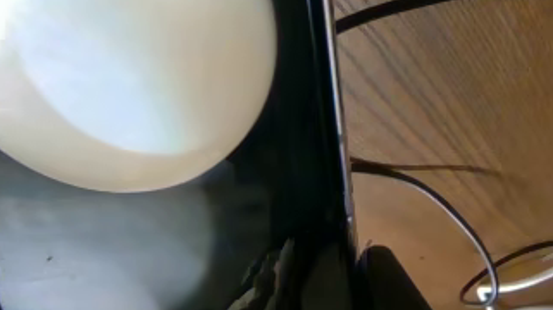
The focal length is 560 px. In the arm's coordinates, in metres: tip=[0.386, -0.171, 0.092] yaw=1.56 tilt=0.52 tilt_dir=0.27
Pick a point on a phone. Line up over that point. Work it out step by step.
Phone: pixel (216, 254)
Going straight down, the gripper lands at: (331, 273)
Offset right in the picture ≈ -0.019 m
Offset up in the picture ≈ 0.001 m
Picture right, in the arm's axes = (cos(yaw), sin(yaw)) = (cos(1.56), sin(1.56)) = (0.011, 1.000)
Picture up, in the arm's axes = (-sin(yaw), cos(yaw)) = (-1.000, 0.011)
Move = offset right × picture right + offset up × picture up = -0.019 × (0.011, 1.000) + 0.001 × (-1.000, 0.011) = (-0.001, -0.019) m
New position = tip + move = (0.386, -0.171) + (-0.001, -0.019) = (0.385, -0.190) m
Distance to move = √((-0.001)² + (-0.019)²) = 0.019 m
Lined up to begin with (within 0.02 m)? 0.019 < 0.02, so yes
